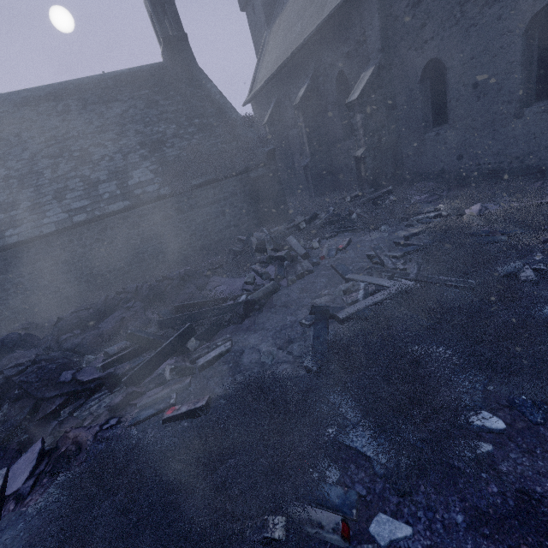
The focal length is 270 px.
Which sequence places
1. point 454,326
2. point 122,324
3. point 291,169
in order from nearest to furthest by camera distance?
1. point 454,326
2. point 122,324
3. point 291,169

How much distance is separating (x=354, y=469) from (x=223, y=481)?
1.24 metres

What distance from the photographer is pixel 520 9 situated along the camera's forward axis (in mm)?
6387

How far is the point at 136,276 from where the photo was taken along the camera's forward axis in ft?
35.3

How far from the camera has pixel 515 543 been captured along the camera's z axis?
1.90 metres

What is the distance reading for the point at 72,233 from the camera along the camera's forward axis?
963 cm

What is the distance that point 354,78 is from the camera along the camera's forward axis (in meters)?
11.0

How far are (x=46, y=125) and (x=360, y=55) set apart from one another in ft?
43.3

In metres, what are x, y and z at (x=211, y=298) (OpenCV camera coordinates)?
(-1.41, 0.55, 6.21)

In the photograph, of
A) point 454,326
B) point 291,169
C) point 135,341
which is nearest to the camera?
point 454,326

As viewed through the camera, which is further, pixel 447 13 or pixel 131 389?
pixel 447 13

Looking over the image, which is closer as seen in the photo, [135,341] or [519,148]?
[135,341]

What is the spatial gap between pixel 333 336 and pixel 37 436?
15.5 ft

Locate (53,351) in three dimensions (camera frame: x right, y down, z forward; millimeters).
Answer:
(-4976, 1749, 6184)

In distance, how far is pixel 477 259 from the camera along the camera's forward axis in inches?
189

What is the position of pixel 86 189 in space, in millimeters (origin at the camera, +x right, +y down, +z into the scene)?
(-6972, -3129, 10164)

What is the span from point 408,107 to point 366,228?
202 inches

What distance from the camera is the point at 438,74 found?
870 centimetres

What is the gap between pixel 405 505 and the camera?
2.26 m

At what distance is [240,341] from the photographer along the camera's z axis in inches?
197

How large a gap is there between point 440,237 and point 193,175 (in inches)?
342

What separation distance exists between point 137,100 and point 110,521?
50.6ft

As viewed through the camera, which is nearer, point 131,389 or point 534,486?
point 534,486
